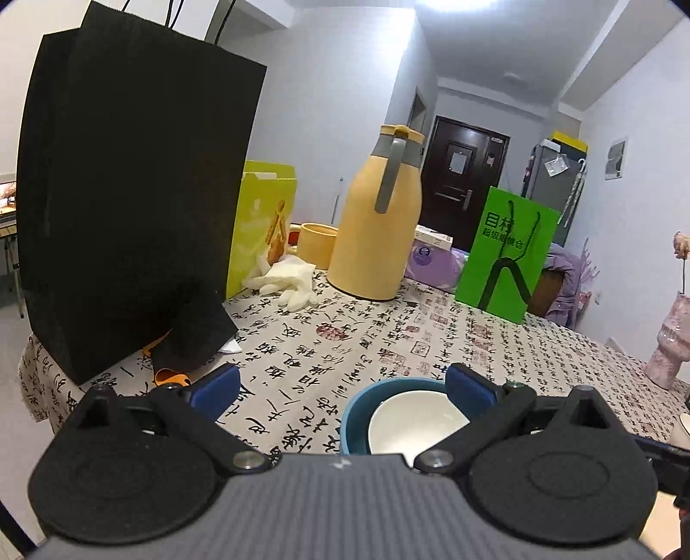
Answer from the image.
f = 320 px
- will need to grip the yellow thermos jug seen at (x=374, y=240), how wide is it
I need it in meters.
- 0.137 m
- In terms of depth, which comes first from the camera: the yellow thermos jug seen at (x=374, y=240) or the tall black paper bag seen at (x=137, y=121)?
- the tall black paper bag
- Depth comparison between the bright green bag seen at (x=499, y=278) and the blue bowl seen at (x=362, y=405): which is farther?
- the bright green bag
